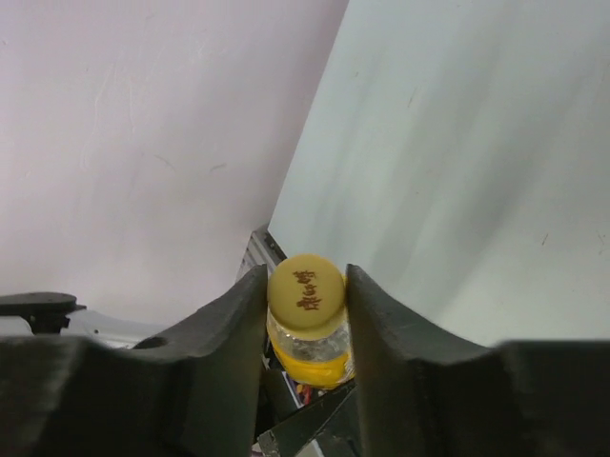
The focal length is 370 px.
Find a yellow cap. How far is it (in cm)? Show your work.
Pixel: (306, 290)
Edge pixels: (306, 254), (306, 338)
Size in the image = 338 - 254 = 84 px
Physical size: about 3.0 cm
Distance from the camera = focal length * physical size / size in the image = 370 * 3.0 / 84 = 13.2 cm
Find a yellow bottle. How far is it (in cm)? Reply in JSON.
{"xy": [308, 328], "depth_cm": 12.8}
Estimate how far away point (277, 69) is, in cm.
67.3
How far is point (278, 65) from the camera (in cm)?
66.9
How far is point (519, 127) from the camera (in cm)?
33.9
